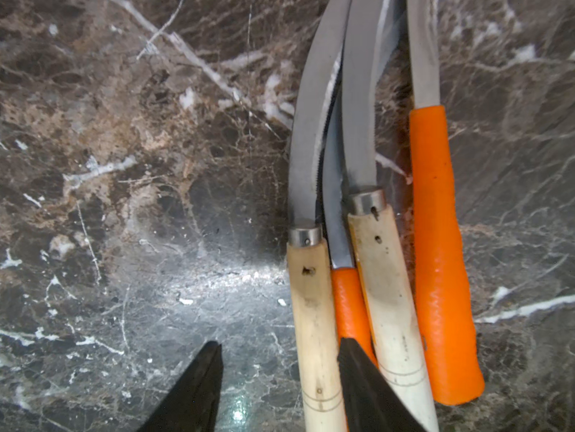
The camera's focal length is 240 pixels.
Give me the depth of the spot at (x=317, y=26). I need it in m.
0.110 metres
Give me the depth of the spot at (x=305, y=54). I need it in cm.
11.2 centimetres
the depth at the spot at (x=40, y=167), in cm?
12.5 centimetres
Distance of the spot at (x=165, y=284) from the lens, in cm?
14.1 centimetres
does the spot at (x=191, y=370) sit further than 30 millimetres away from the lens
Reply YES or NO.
YES
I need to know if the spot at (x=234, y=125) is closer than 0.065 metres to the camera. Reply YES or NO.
NO
